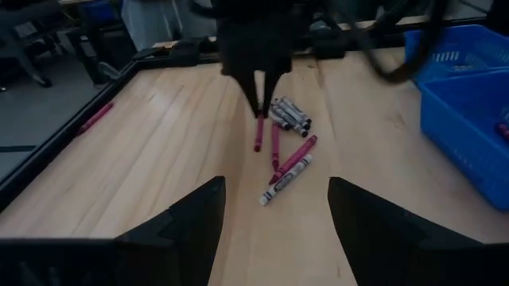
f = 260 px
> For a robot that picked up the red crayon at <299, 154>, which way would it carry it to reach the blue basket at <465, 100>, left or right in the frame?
right
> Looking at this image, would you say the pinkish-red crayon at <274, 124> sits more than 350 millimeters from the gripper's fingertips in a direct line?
no
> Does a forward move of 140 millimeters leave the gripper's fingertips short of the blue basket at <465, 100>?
yes
